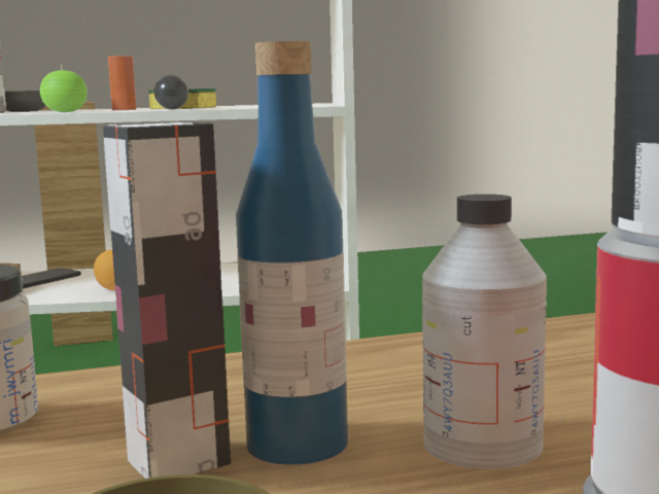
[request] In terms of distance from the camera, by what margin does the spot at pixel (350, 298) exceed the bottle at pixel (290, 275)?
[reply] 97.2 centimeters
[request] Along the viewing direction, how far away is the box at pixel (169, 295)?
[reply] 45.2 centimeters
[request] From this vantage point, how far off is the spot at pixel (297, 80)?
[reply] 46.2 centimeters
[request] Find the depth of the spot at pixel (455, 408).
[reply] 47.0 centimeters
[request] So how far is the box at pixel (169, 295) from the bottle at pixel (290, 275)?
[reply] 6.4 centimeters
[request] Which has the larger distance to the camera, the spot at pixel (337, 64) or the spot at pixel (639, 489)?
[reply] The spot at pixel (337, 64)
